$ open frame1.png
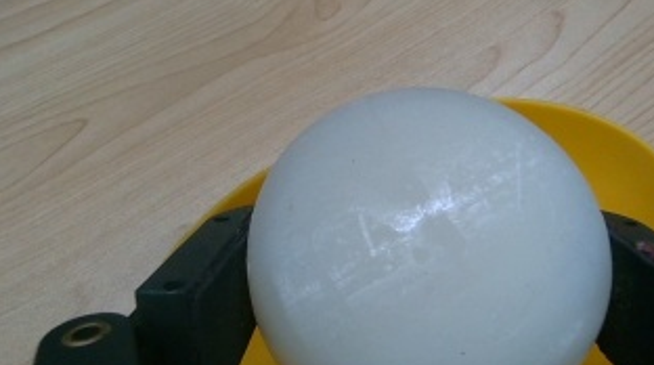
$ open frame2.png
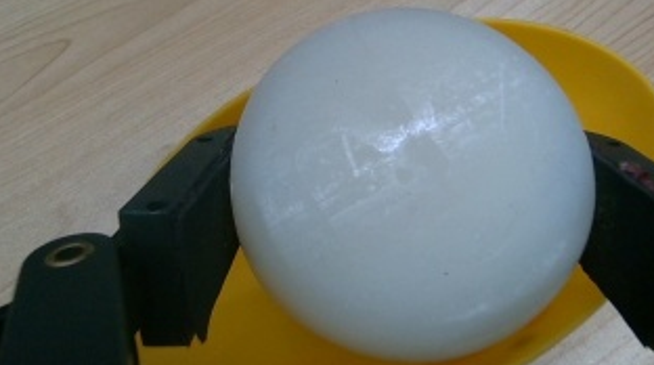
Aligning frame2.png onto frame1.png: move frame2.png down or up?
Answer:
down
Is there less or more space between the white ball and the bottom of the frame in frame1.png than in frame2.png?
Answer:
less
